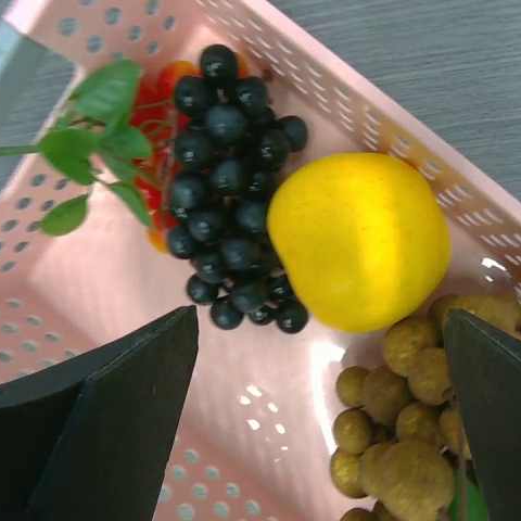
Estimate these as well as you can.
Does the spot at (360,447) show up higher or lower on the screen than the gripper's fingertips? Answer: lower
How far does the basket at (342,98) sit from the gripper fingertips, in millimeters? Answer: 89 mm
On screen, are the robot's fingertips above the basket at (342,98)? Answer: no
